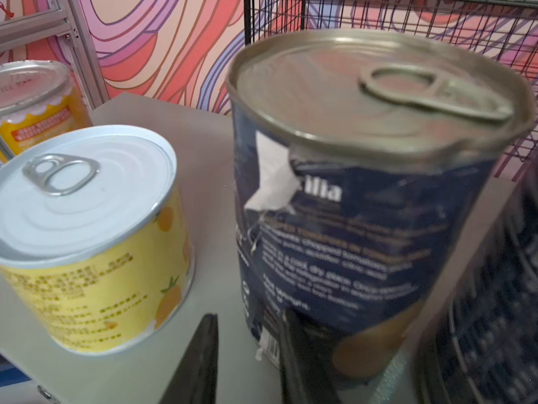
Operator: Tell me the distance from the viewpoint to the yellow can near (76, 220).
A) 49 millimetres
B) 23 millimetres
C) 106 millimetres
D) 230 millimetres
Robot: C
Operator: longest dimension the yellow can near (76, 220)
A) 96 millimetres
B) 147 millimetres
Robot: A
